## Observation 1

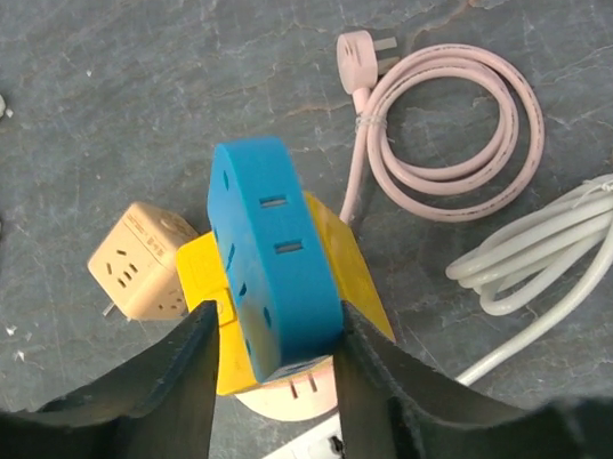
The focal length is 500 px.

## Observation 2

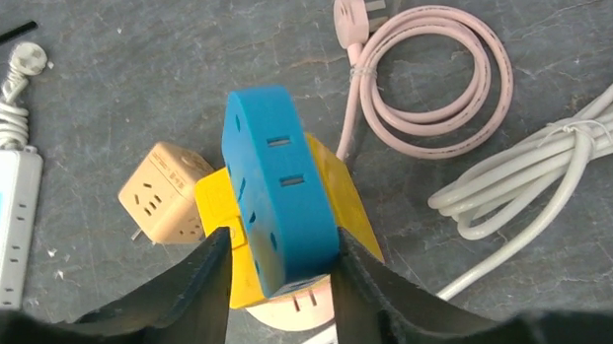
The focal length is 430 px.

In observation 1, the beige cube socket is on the left.
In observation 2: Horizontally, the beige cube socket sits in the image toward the left.
